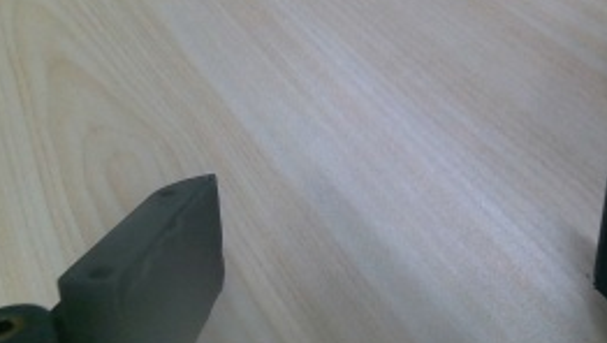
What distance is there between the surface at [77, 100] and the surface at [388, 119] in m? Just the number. 0.102
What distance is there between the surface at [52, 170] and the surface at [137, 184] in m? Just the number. 0.031
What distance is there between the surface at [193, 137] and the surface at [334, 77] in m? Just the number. 0.045
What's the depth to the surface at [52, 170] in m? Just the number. 0.160
